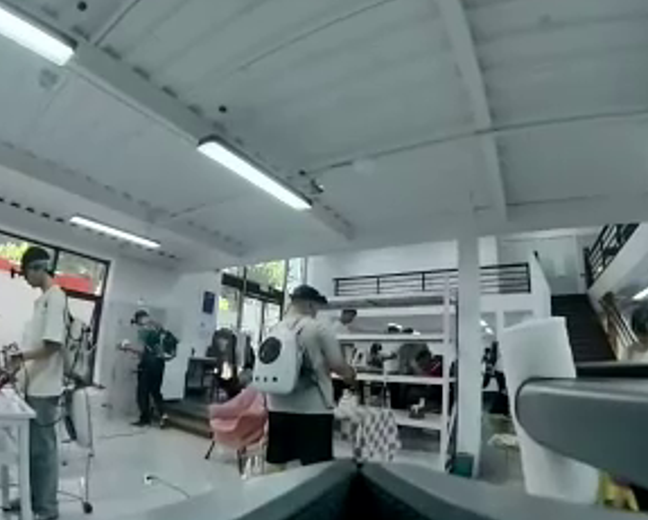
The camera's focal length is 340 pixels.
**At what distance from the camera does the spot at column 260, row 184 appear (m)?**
about 2.7 m

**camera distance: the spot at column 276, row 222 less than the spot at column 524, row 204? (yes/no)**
no

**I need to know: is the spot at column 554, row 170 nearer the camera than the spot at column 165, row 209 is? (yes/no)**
yes

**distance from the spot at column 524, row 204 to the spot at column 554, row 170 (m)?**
about 0.7 m

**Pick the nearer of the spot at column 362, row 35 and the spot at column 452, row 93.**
the spot at column 362, row 35

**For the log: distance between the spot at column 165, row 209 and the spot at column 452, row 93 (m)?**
about 3.4 m

